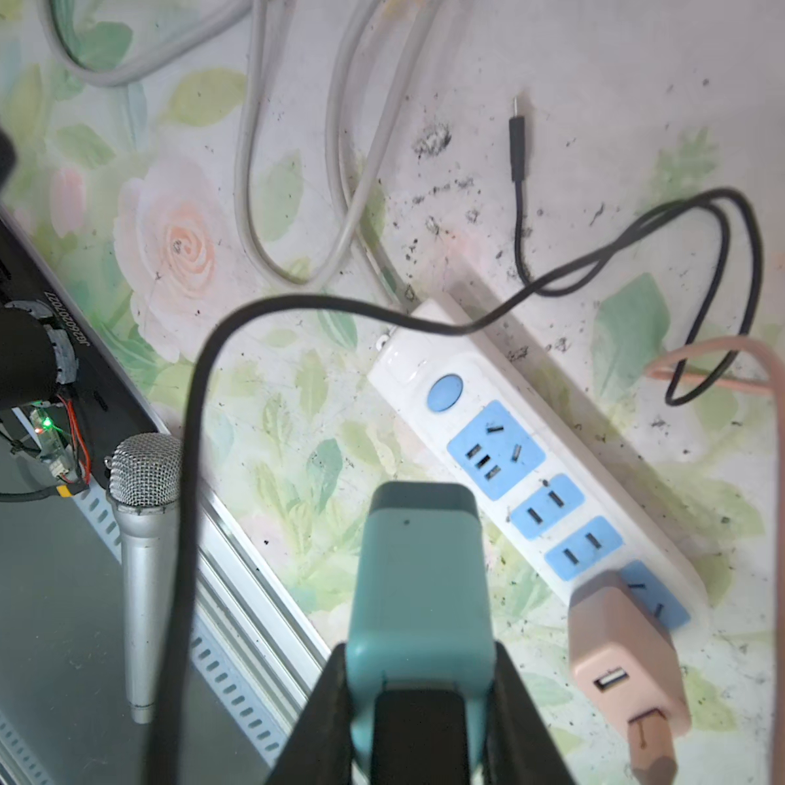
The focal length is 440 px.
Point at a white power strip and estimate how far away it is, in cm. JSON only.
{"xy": [564, 511], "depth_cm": 19.9}
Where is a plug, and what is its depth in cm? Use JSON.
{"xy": [625, 663], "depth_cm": 15.7}
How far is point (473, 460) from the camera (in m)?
0.21
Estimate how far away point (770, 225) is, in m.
0.17
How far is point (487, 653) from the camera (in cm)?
7.4
